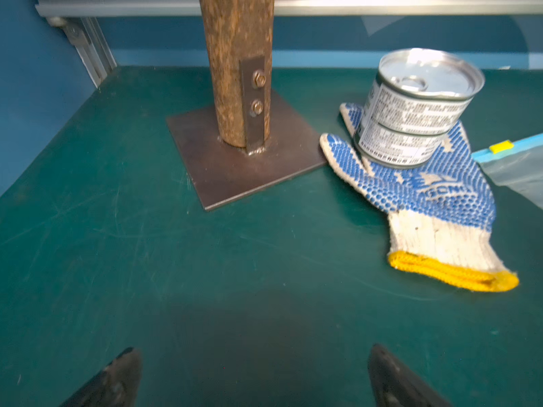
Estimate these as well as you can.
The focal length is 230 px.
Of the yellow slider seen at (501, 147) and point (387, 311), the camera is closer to point (387, 311).
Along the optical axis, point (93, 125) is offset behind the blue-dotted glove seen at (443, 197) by 6 centimetres.
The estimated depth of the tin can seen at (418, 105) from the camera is 17 centimetres.
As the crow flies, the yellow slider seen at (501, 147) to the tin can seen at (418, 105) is 12 centimetres.
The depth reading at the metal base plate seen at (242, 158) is 22 centimetres.
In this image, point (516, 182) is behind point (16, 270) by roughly 6 centimetres.
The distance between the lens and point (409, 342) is 14 centimetres.
